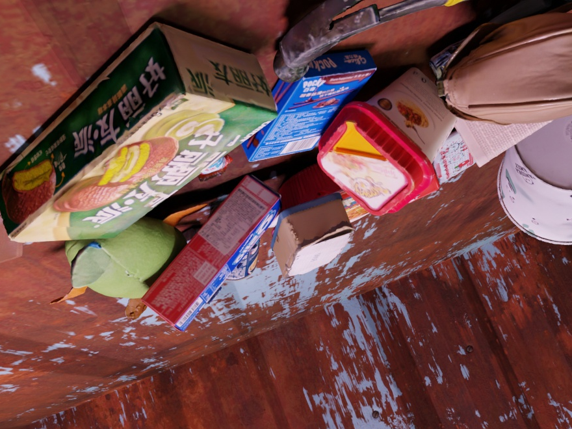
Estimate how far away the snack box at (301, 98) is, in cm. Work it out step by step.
Endpoints: (345, 51), (257, 161)
True span: about 14.4 cm
Span in the image = sqrt((345 - 257)^2 + (161 - 51)^2) = 141 px
Focal length: about 600 px
Depth = focal length * true span / span in the image = 600 * 14.4 / 141 = 61.3 cm
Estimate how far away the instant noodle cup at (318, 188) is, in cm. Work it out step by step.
Endpoints: (300, 171), (353, 221)
True span: about 10.6 cm
Span in the image = sqrt((353 - 300)^2 + (221 - 171)^2) = 73 px
Depth = focal length * true span / span in the image = 600 * 10.6 / 73 = 87.1 cm
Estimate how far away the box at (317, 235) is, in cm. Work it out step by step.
Endpoints: (272, 250), (350, 222)
True span: about 11.0 cm
Span in the image = sqrt((350 - 272)^2 + (250 - 222)^2) = 83 px
Depth = focal length * true span / span in the image = 600 * 11.0 / 83 = 79.5 cm
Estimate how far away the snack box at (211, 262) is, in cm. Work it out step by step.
Endpoints: (268, 187), (160, 316)
True span: about 21.2 cm
Span in the image = sqrt((268 - 160)^2 + (316 - 187)^2) = 168 px
Depth = focal length * true span / span in the image = 600 * 21.2 / 168 = 75.7 cm
